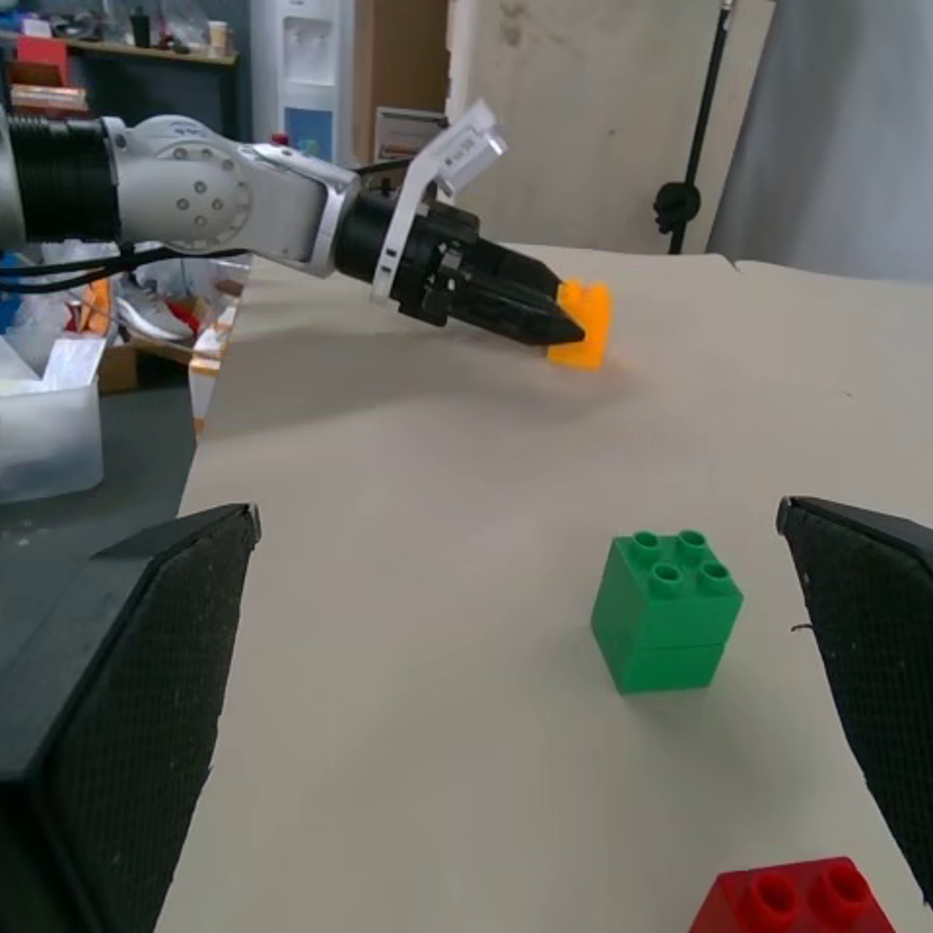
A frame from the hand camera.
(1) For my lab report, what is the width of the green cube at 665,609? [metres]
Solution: ~0.048 m
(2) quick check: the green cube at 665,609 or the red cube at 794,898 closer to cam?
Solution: the red cube
